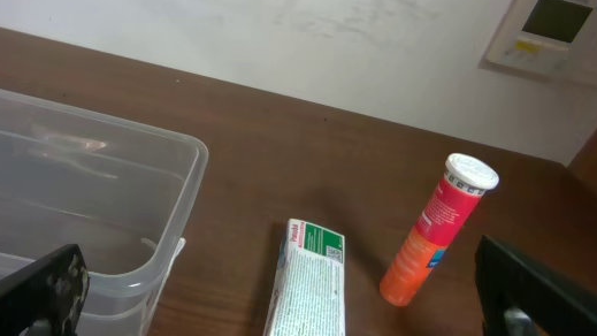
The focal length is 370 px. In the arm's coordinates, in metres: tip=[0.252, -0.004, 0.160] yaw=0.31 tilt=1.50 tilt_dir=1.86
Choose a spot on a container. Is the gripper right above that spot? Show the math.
Container: pixel (469, 180)
Going straight down, the gripper lands: below the image
Gap right in the image: about 0.145 m
Gap up in the image: about 0.130 m
Image right, in the arm's axes = (cos(yaw), sin(yaw)) = (cos(0.31), sin(0.31)) = (0.952, 0.305)
Image up, in the arm's axes = (-sin(yaw), cos(yaw)) = (-0.305, 0.952)
Move = gap right * image right + gap up * image up = 0.145 * (0.952, 0.305) + 0.130 * (-0.305, 0.952) = (0.098, 0.168) m
New position = tip + move = (0.252, -0.004) + (0.098, 0.168) = (0.350, 0.164) m
Distance to move = sqrt(0.098^2 + 0.168^2) = 0.194 m
Lined up (within 0.02 m)? 0.194 >= 0.02, so no
